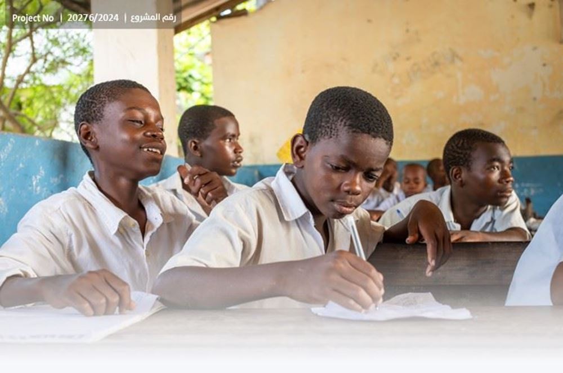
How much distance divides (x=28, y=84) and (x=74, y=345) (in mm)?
2827

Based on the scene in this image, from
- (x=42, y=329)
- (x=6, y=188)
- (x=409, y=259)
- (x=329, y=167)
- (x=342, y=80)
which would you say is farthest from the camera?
(x=342, y=80)

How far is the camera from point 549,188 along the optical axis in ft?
21.9

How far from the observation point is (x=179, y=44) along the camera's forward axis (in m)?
10.2

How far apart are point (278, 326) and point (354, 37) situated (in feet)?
21.8

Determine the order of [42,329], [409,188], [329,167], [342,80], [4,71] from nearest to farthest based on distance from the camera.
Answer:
1. [42,329]
2. [329,167]
3. [4,71]
4. [409,188]
5. [342,80]

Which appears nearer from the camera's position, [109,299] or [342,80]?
[109,299]

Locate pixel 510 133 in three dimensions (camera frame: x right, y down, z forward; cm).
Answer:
(219, -51, 695)

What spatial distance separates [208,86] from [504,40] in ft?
15.5

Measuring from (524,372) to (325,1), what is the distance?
6969 millimetres

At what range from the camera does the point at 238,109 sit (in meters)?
7.50

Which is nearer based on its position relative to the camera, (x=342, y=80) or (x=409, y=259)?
(x=409, y=259)

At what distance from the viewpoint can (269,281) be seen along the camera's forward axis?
1151 millimetres

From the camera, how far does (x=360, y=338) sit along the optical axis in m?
0.85

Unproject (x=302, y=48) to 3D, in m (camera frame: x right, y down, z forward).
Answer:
(0.22, -1.42, 7.43)

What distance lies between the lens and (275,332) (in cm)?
90

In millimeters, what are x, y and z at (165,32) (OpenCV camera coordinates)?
(-641, -854, 4016)

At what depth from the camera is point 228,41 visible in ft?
25.0

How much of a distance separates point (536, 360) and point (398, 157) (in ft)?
21.6

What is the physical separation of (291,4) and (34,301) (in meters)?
6.55

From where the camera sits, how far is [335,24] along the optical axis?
290 inches

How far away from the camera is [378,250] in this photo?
167 centimetres

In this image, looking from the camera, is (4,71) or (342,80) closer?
(4,71)
